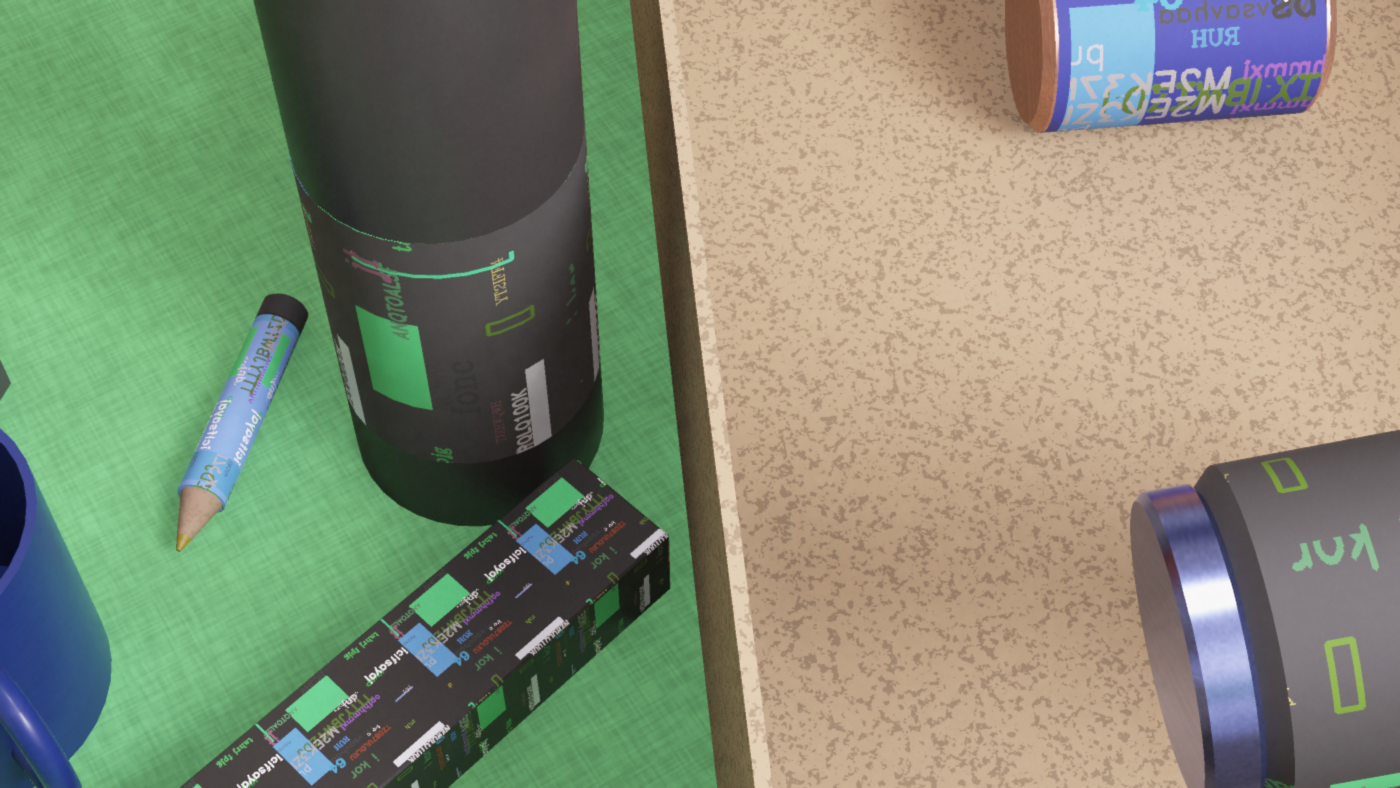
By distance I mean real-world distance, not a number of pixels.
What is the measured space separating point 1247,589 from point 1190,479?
0.829 feet

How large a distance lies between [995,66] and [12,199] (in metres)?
0.387

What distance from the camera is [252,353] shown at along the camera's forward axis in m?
0.770

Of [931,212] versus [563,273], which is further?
[931,212]

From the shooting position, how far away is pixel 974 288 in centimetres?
80.5

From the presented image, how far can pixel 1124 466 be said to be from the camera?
76.0 cm

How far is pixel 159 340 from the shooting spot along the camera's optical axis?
2.608ft

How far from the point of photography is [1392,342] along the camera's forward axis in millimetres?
790

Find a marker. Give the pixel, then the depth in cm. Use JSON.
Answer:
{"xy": [238, 414], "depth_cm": 75.6}

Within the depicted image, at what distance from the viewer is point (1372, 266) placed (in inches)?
31.90

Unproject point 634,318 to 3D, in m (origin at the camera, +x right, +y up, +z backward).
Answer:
(-0.024, 0.028, -0.801)

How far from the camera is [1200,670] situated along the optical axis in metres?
0.506

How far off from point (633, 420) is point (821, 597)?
98mm

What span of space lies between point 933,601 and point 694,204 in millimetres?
188

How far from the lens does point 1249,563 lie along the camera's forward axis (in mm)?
509

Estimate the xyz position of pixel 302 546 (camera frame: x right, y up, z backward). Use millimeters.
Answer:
(-136, -52, -745)

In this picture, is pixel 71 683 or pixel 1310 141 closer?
pixel 71 683

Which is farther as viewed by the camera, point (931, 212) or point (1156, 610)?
point (931, 212)
